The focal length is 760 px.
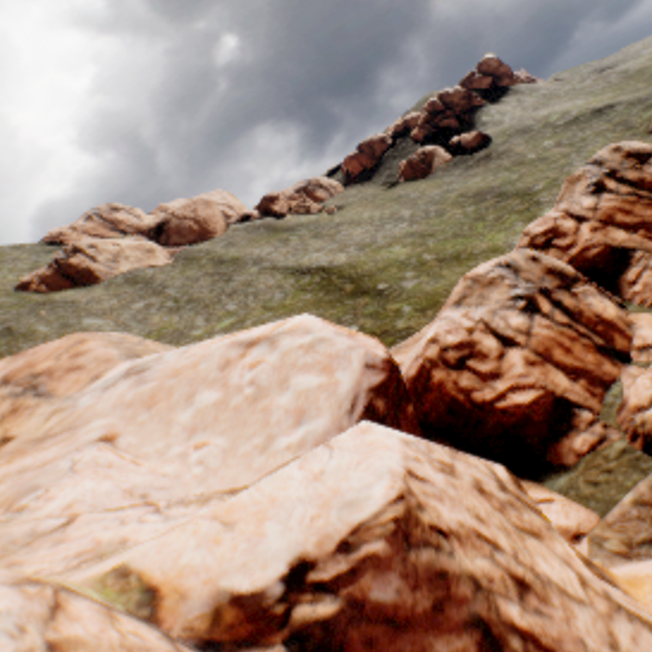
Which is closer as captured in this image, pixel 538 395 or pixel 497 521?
pixel 497 521

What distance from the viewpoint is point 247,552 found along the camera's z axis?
11663mm

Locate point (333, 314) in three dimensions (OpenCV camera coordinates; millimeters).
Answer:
(743, -1442, 64500)

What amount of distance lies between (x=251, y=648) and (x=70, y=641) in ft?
8.45

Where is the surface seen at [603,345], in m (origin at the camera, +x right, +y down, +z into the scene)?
(14.59, 0.75, 40.54)

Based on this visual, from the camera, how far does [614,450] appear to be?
35.1 meters

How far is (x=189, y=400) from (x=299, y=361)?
9.50 ft

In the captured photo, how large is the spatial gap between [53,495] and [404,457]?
25.6ft

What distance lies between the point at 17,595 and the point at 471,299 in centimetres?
3597

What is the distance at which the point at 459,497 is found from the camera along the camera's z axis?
1319 cm

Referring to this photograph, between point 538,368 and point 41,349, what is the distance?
23.1 meters

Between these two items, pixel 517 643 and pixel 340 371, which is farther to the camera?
pixel 340 371

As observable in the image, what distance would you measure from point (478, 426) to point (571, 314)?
336 inches

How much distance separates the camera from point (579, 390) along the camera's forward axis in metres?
38.3

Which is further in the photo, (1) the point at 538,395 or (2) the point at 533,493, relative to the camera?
(1) the point at 538,395

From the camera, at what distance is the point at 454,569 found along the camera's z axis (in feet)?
37.9

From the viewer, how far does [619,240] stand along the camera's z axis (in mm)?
48640

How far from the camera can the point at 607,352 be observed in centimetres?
4042

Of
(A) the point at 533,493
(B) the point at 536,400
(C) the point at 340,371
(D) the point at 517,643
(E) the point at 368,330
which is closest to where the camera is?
(D) the point at 517,643

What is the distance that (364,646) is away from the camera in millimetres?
10730

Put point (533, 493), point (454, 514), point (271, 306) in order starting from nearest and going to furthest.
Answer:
point (454, 514)
point (533, 493)
point (271, 306)

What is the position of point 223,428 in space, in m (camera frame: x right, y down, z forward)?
(-2.31, 2.16, 18.78)

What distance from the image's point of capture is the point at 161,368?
72.0 ft
